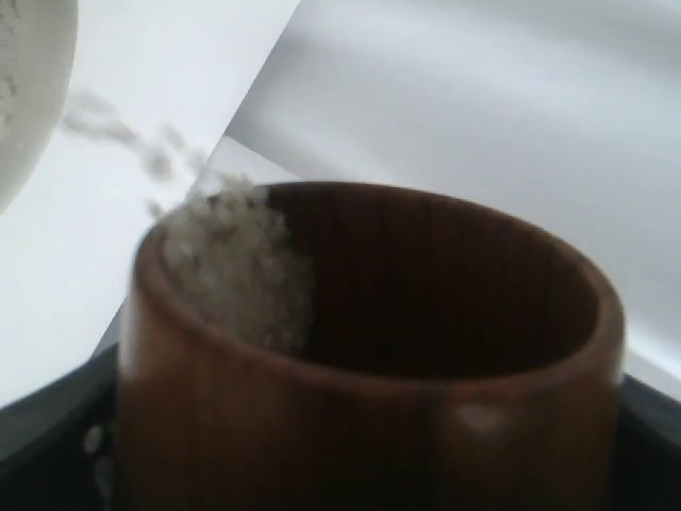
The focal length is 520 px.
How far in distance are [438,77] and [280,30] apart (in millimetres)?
146

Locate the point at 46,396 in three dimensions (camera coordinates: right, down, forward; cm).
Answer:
(-4.3, 2.4, 7.8)

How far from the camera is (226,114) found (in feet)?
1.365

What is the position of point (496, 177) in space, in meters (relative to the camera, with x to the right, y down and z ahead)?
(0.134, -0.048, 0.448)

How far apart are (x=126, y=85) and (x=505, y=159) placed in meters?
0.311

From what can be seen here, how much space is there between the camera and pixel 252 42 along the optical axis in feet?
1.328

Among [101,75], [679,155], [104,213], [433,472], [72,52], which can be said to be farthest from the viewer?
[679,155]

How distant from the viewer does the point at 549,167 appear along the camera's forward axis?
44.7 cm

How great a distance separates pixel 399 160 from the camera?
1.491ft

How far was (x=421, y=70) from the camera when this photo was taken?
47.7cm

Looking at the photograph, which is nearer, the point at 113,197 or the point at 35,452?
the point at 35,452

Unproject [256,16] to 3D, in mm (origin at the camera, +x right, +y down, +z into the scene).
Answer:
(-62, -162, 393)

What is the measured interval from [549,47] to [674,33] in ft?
0.364

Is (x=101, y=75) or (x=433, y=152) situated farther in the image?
(x=433, y=152)

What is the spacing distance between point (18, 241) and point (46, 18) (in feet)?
0.447

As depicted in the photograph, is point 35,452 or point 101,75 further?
point 101,75

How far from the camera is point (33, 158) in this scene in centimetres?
15.3

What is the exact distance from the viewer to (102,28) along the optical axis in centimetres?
23.3

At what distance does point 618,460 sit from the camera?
0.256 ft

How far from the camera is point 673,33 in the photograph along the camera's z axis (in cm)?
46.7

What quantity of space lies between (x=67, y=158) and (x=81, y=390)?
0.665 ft

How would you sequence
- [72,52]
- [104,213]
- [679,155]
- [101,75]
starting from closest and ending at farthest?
[72,52] → [101,75] → [104,213] → [679,155]

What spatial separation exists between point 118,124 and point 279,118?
199 millimetres
